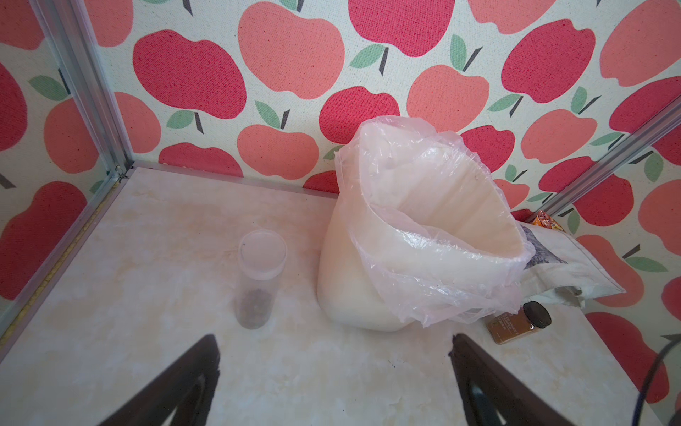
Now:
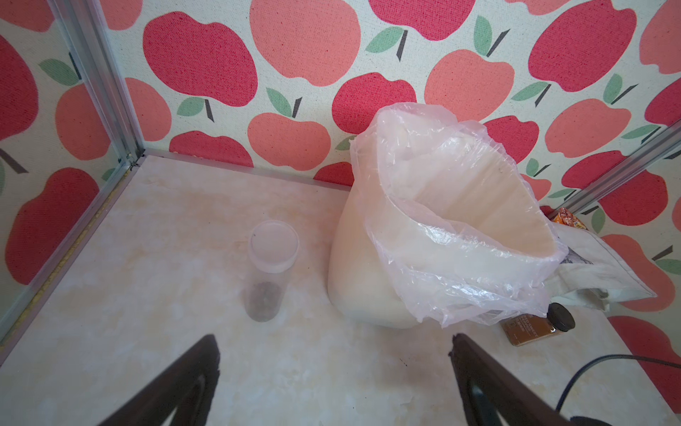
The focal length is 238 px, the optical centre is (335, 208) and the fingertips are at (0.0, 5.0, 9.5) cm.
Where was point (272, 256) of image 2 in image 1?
[261, 264]
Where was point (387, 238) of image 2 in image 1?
[369, 244]
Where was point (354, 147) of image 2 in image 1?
[338, 158]
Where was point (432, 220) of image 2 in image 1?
[409, 226]
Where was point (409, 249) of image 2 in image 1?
[389, 254]
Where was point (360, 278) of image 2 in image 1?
[347, 283]
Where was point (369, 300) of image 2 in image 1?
[356, 304]
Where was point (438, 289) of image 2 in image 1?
[417, 290]
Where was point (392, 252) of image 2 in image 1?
[374, 257]
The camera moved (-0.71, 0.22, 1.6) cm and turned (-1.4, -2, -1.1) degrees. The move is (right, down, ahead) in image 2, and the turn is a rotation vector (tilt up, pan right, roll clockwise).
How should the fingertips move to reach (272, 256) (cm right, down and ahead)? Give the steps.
In image 1: (261, 264)
Lens distortion: small
Without the rotation = (261, 264) rotated by (1.4, 2, 1.1) degrees = (269, 256)
Shift in x = 269 - 272 = -3 px, too small to triangulate
Depth by eye ~ 24.7 cm
Right of the camera ~ -6.6 cm
Down from the camera ~ 4.7 cm
Offset = (right, down, depth) - fingertips = (-6.6, 4.7, 24.7) - (0.0, 5.0, 9.5) = (-6.6, -0.3, 15.2) cm
Would closing now pinch that exact spot? no
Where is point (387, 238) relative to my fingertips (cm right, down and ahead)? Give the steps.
In image 1: (369, 244)
Lens distortion: small
Without the rotation = (369, 244) rotated by (1.4, 2, 1.1) degrees = (377, 239)
Shift in x = 377 - 387 = -10 px
Pixels from centre = 377 - 335 = 42 px
Depth = (focal length * move right - pixels from centre * move ahead) / shift = (238 * (-0.71) - 42 * 1.6) / (-10) = (-168.98 - 67.2) / (-10) = -236.18 / (-10) = 23.6 cm
Right of the camera ~ 5.1 cm
Down from the camera ~ 2.8 cm
Offset = (right, down, depth) - fingertips = (5.1, 2.8, 23.6) - (0.0, 5.0, 9.5) = (5.1, -2.2, 14.1) cm
Would closing now pinch that exact spot? no
